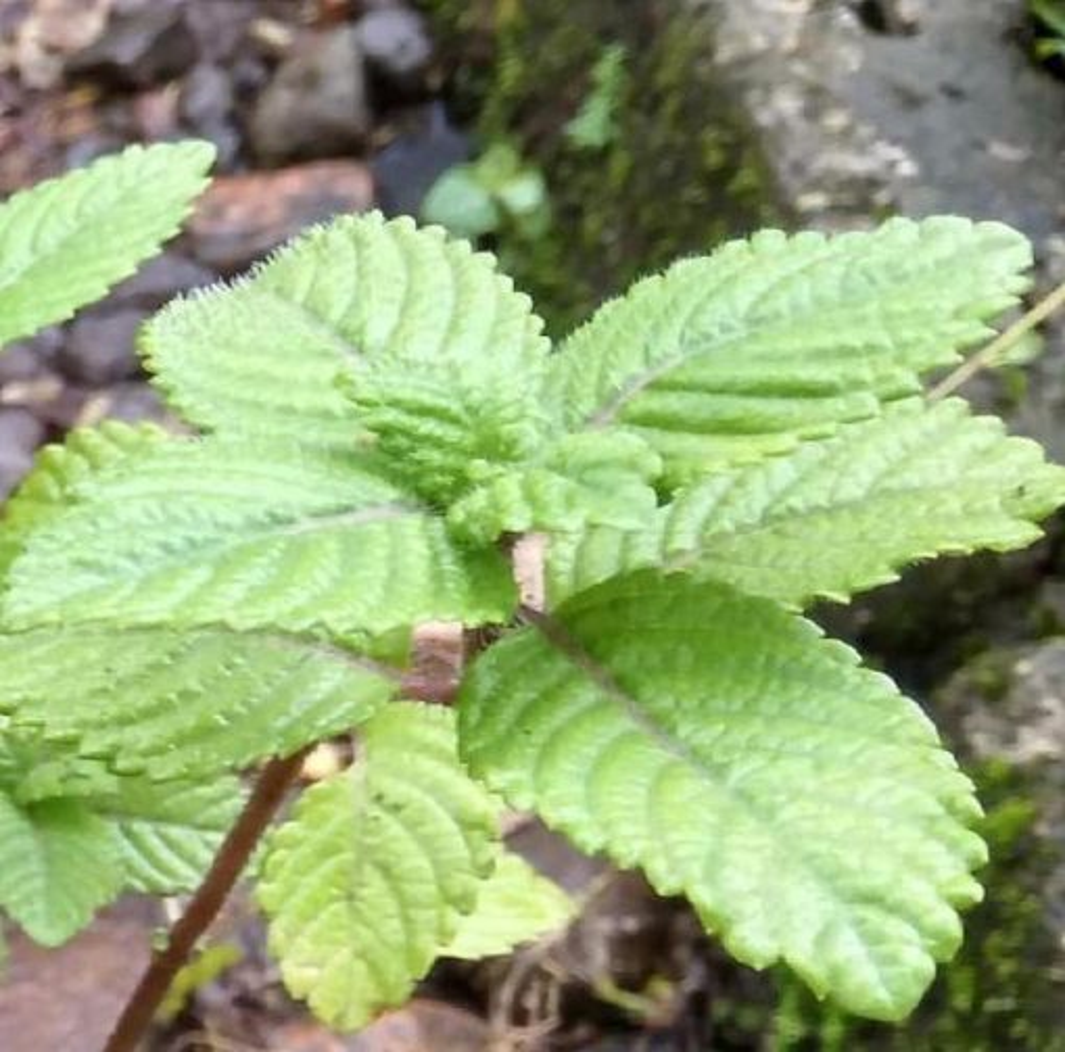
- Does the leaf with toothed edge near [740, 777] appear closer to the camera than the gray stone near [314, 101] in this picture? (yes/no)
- yes
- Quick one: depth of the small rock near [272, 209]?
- approx. 68 centimeters
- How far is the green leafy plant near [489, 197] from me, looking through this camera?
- approx. 66 centimeters
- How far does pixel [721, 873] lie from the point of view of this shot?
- approx. 37 centimeters
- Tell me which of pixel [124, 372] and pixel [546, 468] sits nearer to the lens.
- pixel [546, 468]
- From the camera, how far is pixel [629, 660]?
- approx. 39 centimeters
